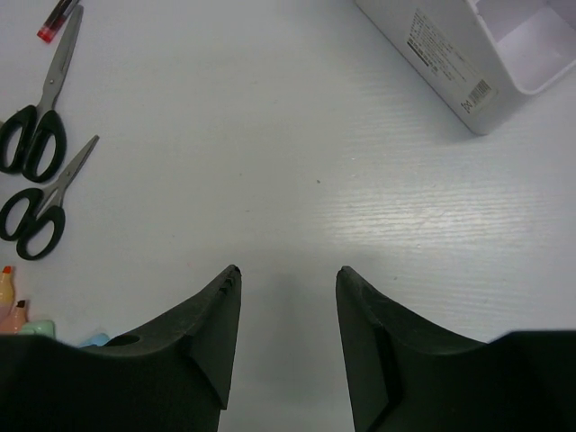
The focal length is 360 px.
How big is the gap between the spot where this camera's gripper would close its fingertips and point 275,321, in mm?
112

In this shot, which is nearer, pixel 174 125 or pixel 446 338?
pixel 446 338

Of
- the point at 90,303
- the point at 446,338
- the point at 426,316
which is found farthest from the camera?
the point at 90,303

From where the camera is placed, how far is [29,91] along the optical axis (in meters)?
0.305

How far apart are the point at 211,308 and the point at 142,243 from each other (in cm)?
20.1

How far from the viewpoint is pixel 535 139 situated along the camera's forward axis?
228mm

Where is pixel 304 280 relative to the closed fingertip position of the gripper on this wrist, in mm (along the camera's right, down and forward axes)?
(10, 20, 99)

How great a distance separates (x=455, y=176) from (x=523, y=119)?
5.7 centimetres

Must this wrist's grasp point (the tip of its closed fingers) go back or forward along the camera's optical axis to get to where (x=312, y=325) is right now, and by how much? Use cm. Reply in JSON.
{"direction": "forward", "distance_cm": 9.5}

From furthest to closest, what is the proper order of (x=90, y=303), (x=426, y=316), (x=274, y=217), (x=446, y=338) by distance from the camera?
(x=90, y=303)
(x=274, y=217)
(x=426, y=316)
(x=446, y=338)

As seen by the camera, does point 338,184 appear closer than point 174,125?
Yes

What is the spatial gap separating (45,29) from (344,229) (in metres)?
0.304

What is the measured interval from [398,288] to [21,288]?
0.299 metres

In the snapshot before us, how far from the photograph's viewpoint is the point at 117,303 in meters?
0.272

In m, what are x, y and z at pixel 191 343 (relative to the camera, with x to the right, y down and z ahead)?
(-0.021, 0.026, 0.073)

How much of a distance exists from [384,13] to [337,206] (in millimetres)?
130

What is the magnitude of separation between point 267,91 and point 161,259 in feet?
0.494

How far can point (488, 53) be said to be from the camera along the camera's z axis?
165 mm

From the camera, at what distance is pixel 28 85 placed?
306 millimetres

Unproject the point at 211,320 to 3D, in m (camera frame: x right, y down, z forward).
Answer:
(-0.021, 0.026, 0.091)

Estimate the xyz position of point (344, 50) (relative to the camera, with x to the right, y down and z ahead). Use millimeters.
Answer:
(38, -122, 257)

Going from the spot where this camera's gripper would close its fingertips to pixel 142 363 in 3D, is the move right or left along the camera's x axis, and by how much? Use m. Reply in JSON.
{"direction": "left", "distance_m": 0.019}

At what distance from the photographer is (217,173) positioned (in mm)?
267

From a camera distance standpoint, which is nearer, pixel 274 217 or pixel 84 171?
pixel 274 217

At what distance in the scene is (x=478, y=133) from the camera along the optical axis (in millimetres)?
230

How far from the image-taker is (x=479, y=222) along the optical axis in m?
0.230

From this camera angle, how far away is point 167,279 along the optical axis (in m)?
0.266
